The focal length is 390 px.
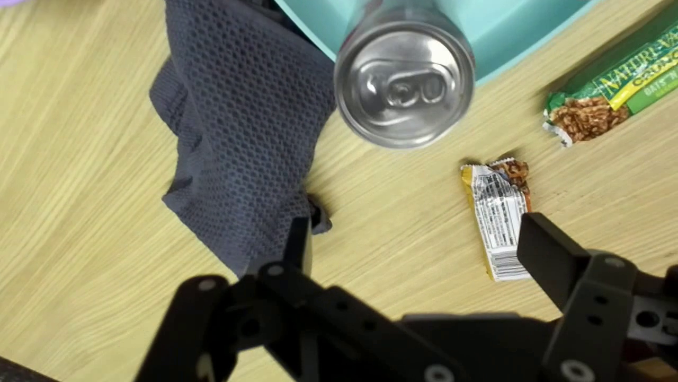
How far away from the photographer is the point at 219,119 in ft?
0.76

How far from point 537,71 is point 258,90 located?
0.583 feet

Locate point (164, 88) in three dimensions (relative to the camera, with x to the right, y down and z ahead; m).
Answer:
(-0.122, -0.067, 0.265)

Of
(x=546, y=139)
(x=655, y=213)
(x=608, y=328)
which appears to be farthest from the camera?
(x=655, y=213)

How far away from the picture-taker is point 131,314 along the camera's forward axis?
1.490ft

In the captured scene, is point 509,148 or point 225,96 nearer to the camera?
point 225,96

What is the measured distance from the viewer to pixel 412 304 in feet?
1.32

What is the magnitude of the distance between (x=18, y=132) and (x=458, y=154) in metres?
0.35

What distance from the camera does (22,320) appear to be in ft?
1.58

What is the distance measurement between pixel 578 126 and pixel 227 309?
24.9 centimetres

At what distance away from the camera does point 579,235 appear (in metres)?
0.33

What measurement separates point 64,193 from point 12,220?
0.08 meters

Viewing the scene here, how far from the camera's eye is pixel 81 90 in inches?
11.17

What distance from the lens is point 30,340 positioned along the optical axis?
0.51 m

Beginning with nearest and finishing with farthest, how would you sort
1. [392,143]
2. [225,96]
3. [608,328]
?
[608,328]
[392,143]
[225,96]

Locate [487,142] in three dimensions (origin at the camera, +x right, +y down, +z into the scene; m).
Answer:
(0.106, -0.032, 0.283)

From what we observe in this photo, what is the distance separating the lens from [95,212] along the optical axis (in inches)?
14.10

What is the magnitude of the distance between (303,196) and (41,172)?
0.24 meters

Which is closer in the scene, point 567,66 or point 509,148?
point 567,66

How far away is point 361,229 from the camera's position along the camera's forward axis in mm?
345

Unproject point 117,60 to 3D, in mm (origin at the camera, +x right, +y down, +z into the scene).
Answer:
(-156, -87, 268)

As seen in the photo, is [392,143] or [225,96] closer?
[392,143]
